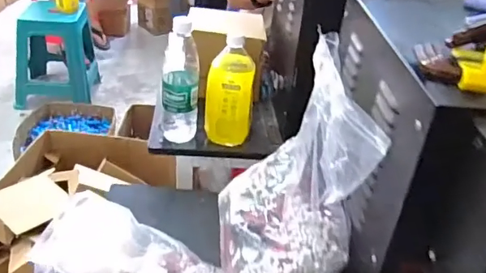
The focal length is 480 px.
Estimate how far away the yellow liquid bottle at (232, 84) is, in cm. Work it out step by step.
Endpoints: (235, 35), (224, 146)
Actual size ~ 20.3 cm
Size in the image = sqrt((235 - 224)**2 + (146 - 35)**2) = 112 px
Distance = focal length * actual size / size in the image = 480 * 20.3 / 112 = 87.0 cm
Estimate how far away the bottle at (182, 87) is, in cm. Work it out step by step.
Endpoints: (180, 15), (180, 143)
Actual size ~ 23.3 cm
Size in the image = 143 - 15 = 128 px
Distance = focal length * actual size / size in the image = 480 * 23.3 / 128 = 87.4 cm
